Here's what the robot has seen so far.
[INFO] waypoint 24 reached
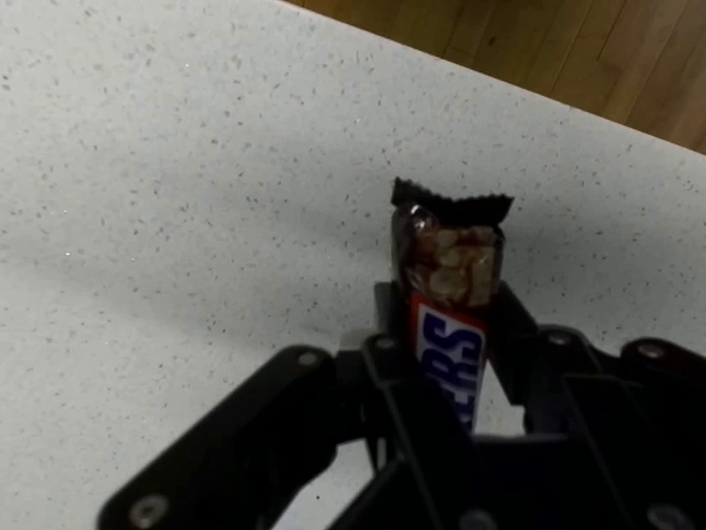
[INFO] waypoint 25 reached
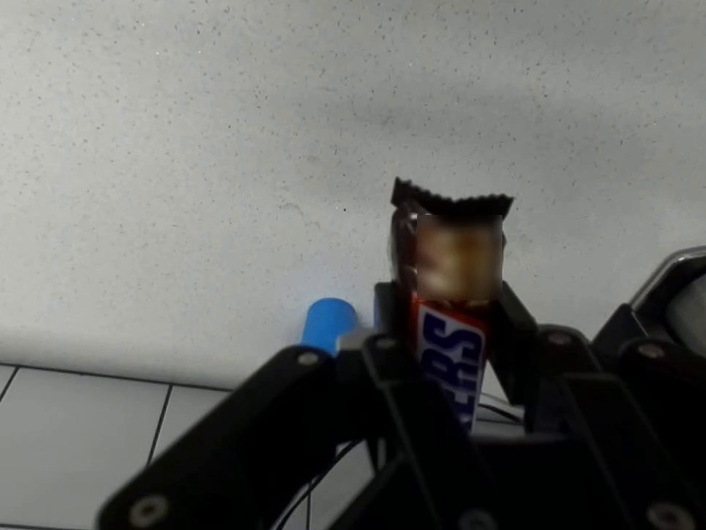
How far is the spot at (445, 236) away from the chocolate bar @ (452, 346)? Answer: 31 mm
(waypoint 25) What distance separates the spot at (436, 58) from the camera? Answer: 443 mm
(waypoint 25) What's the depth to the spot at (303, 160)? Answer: 510 mm
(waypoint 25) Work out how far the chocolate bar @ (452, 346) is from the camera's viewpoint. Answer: 150 mm
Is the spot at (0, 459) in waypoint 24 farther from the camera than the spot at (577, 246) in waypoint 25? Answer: No
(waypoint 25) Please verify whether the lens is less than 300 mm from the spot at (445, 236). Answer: Yes
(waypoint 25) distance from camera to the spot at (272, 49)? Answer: 438 mm
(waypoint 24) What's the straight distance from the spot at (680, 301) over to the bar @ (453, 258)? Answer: 234 mm
